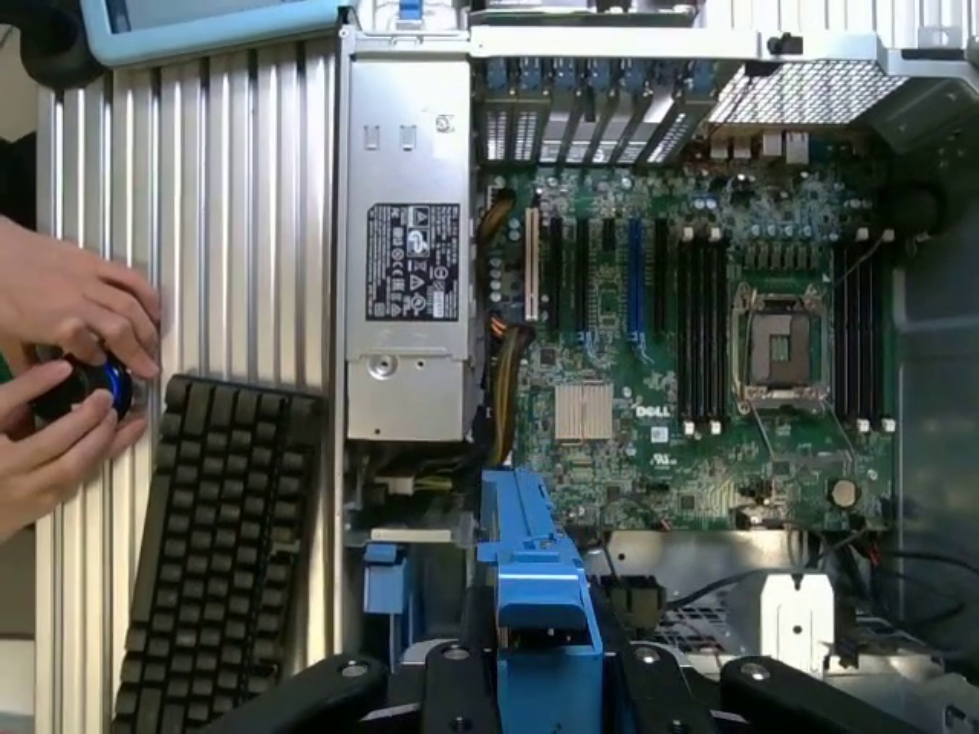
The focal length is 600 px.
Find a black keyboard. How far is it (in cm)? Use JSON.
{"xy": [225, 535], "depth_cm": 45.7}
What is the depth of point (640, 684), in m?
0.090
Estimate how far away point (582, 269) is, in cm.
47.0
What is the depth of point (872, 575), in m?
0.476
